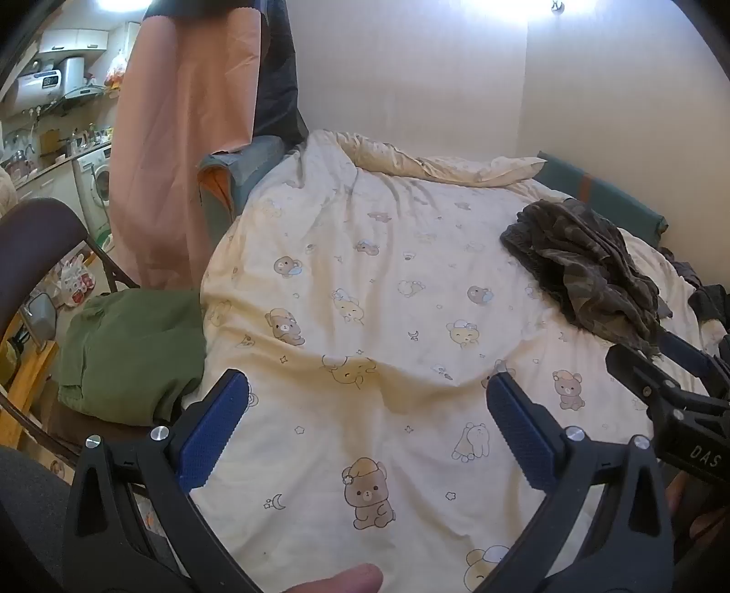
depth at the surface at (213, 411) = 0.08 meters.
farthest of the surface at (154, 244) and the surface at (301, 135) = The surface at (301, 135).
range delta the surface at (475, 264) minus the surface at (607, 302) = 0.19 meters.
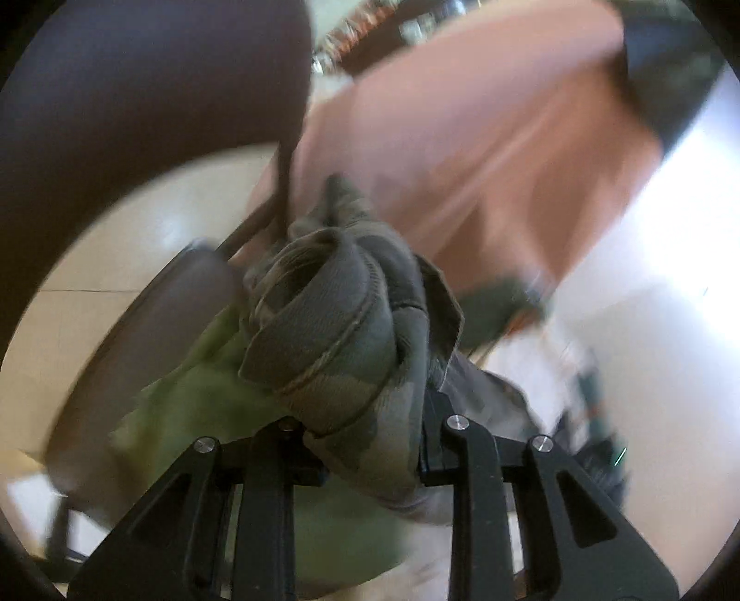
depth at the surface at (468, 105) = 0.33 meters.
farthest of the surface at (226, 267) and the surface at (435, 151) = The surface at (435, 151).
